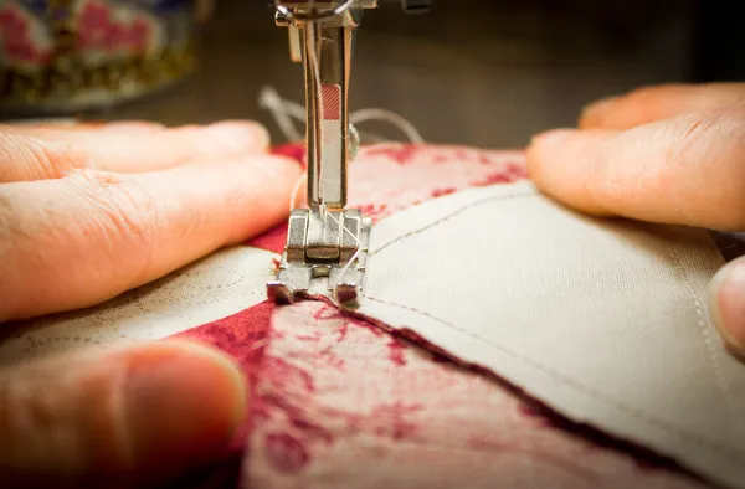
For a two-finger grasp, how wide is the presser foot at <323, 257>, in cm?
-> 1.5 centimetres.
